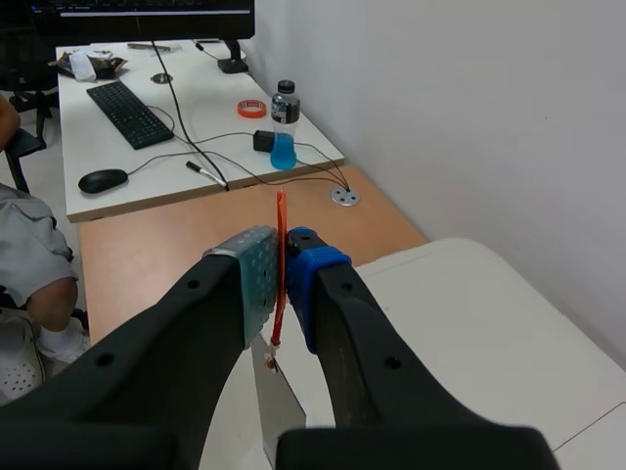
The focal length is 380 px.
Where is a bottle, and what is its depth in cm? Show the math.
Location: (286, 103)
Opposite edges: (285, 80), (285, 168)
Span in pixels = 168 - 80 = 88 px
Real span ≈ 22.5 cm
Distance from the camera = focal length × real span / span in pixels = 380 × 22.5 / 88 = 97.2 cm
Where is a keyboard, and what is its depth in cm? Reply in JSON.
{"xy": [124, 110], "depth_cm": 114.1}
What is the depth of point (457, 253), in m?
0.547
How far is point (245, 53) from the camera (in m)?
1.596
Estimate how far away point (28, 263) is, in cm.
93.5
